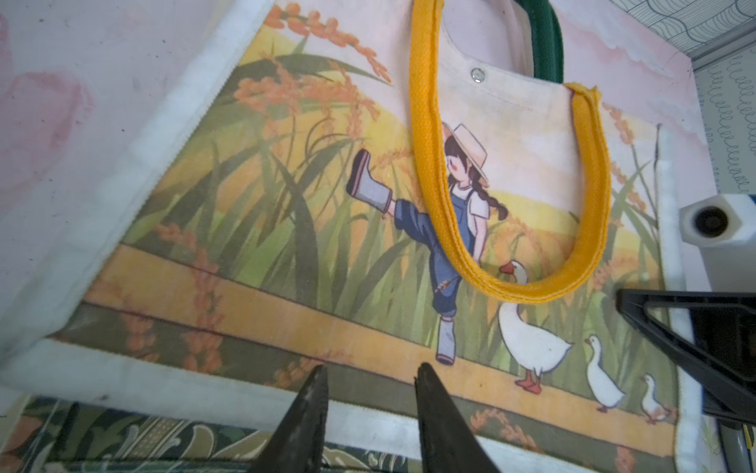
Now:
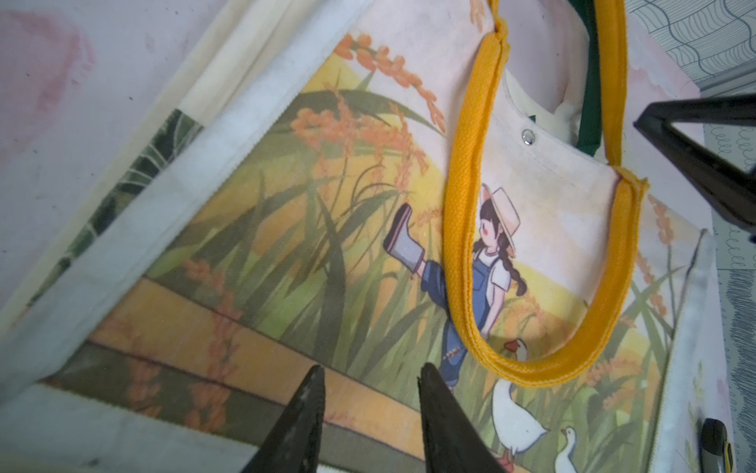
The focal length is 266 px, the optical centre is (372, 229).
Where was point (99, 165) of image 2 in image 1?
[100, 186]
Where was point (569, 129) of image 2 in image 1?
hidden
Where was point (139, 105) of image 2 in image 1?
[131, 135]
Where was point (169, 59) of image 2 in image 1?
[153, 95]
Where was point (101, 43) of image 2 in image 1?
[98, 89]
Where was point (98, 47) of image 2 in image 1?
[95, 92]
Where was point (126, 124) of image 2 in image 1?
[120, 152]
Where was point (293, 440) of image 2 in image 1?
on the gripper
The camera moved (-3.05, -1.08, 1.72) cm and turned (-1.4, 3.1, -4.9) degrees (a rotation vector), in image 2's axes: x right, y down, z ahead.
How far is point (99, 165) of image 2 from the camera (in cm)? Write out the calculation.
In image 1: (100, 186)
Lens distortion: small
With the camera's turn undone = (100, 186) rotated by (1.4, -3.1, 4.9) degrees = (73, 151)
Disparity in x = 73 - 99 = -26 px
Pixels from centre = 73 - 372 = -299 px
Depth = (focal length · move right - pixels from centre · move ahead) / disparity = (266 · (-3.05) - (-299) · 1.72) / (-26) = (-811.3 - (-514.28)) / (-26) = -297.02 / (-26) = 11.4 cm
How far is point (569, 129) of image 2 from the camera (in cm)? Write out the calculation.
In image 1: hidden, so can't triangulate
Depth by eye ≈ 24.8 cm
